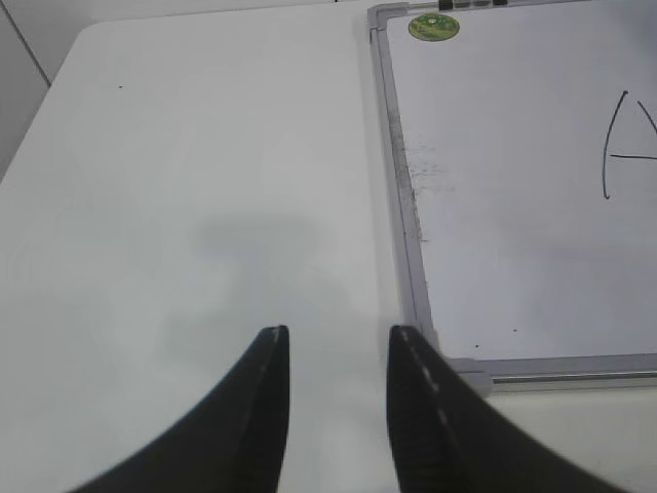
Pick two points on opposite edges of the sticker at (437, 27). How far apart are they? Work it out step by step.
Real span ~ 5.4 cm
Opposite edges: (409, 27), (459, 27)
Apparent span = 459 - 409 = 50 px
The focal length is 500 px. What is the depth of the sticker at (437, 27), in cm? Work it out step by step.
Distance = focal length * real span / apparent span = 500 * 5.4 / 50 = 54.0 cm
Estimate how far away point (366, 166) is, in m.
0.448
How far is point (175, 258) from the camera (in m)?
0.400
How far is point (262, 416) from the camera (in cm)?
8.3
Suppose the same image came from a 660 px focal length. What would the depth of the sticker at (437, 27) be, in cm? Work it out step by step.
Distance = focal length * real span / apparent span = 660 * 5.4 / 50 = 71.3 cm
